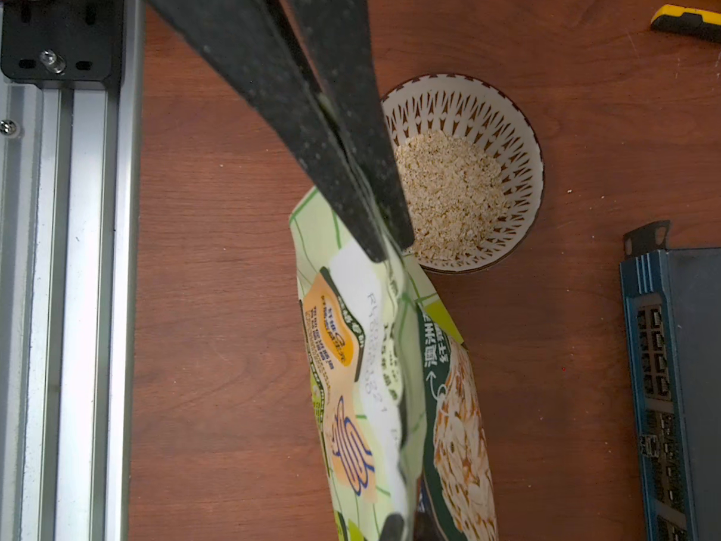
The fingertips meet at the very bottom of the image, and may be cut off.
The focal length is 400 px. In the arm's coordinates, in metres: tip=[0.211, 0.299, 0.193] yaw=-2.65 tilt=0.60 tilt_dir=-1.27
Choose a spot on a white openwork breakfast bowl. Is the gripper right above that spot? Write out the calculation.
White openwork breakfast bowl: at (453, 104)
Where the gripper would land: (414, 539)
Error right in the image: about 0.043 m
Error up in the image: about 0.196 m
Image right, in the arm's axes = (cos(yaw), sin(yaw)) = (cos(-2.65), sin(-2.65)) = (-0.882, -0.472)
Image up, in the arm's axes = (-sin(yaw), cos(yaw)) = (0.472, -0.882)
Move = error right * image right + error up * image up = 0.043 * (-0.882, -0.472) + 0.196 * (0.472, -0.882) = (0.055, -0.193) m
Target = tip + move = (0.211, 0.299) + (0.055, -0.193) = (0.266, 0.106) m
Distance to move = sqrt(0.055^2 + (-0.193)^2) = 0.201 m
Lined up (within 0.02 m)? 0.201 >= 0.02, so no
